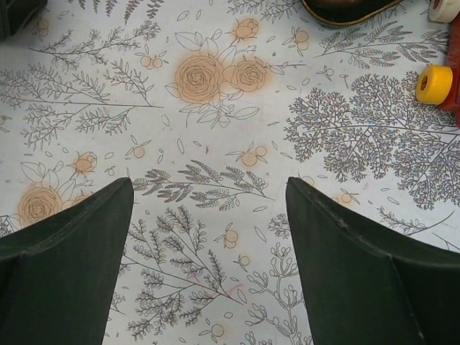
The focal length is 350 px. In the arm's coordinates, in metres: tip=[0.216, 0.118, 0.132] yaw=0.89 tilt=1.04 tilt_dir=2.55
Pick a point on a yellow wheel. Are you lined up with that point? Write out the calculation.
Yellow wheel: pixel (435, 79)
Where the gripper would land if it went straight down: (234, 191)
Gap right in the image ≈ 0.140 m
Gap up in the image ≈ 0.073 m
Image right, in the arm's axes = (cos(yaw), sin(yaw)) = (cos(0.89), sin(0.89)) = (0.629, 0.777)
Image up, in the arm's axes = (-sin(yaw), cos(yaw)) = (-0.777, 0.629)
Move = gap right × image right + gap up × image up = 0.140 × (0.629, 0.777) + 0.073 × (-0.777, 0.629) = (0.031, 0.155) m
Goal = tip + move = (0.216, 0.118) + (0.031, 0.155) = (0.247, 0.273) m
Distance to move = √(0.031² + 0.155²) = 0.158 m
Lined up (within 0.02 m)? 0.158 ≥ 0.02, so no
